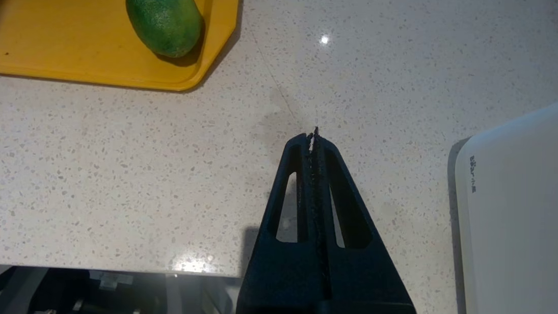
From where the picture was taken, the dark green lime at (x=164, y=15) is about 10.9 inches away.
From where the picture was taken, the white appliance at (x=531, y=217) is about 9.0 inches away.
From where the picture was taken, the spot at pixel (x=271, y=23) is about 13.9 inches away.
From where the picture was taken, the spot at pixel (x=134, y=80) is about 12.1 inches away.
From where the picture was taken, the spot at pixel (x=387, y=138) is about 13.3 inches away.
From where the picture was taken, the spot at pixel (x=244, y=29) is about 13.7 inches away.
